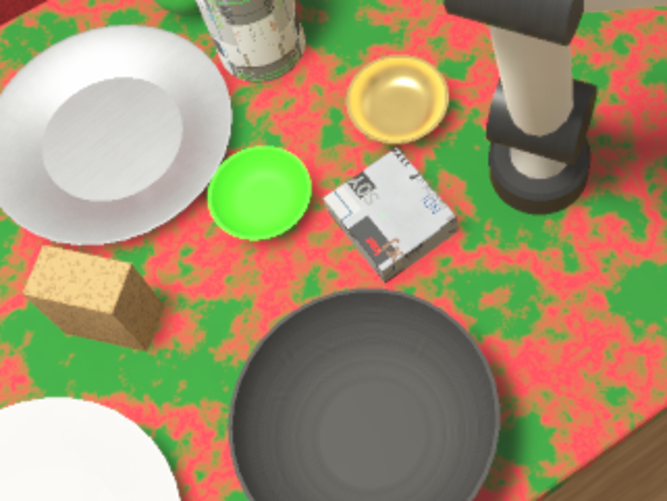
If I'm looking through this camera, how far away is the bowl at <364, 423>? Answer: Roughly 837 mm.
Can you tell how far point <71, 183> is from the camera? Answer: Roughly 953 mm.
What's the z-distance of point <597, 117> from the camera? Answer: Roughly 913 mm.
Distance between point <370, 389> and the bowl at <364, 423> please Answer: Roughly 25 mm.
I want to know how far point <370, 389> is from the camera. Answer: Roughly 846 mm.
